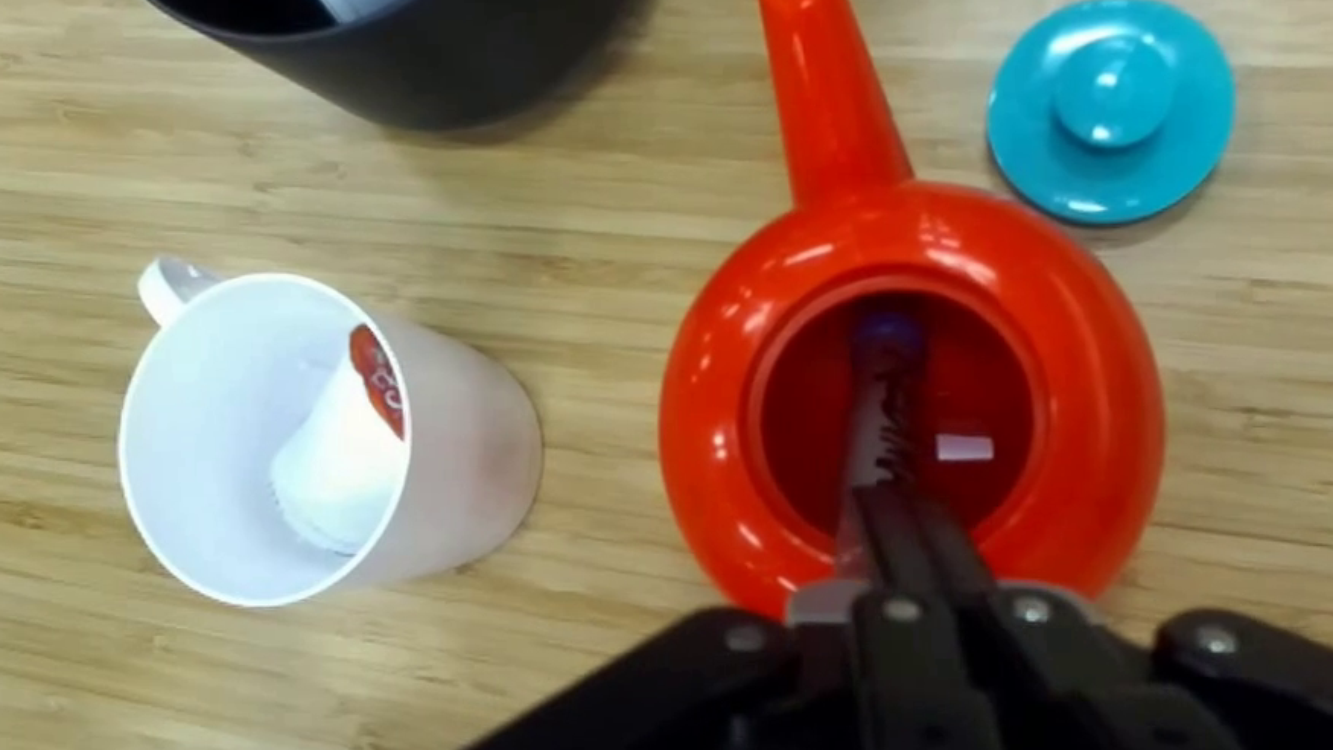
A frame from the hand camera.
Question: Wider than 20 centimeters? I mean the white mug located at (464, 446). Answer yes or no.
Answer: No

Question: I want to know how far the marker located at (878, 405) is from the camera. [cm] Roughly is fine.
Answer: Approximately 21 centimeters

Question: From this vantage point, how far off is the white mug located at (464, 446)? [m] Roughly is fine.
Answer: Approximately 0.26 meters

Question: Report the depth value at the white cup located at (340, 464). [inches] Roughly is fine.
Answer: Approximately 11 inches

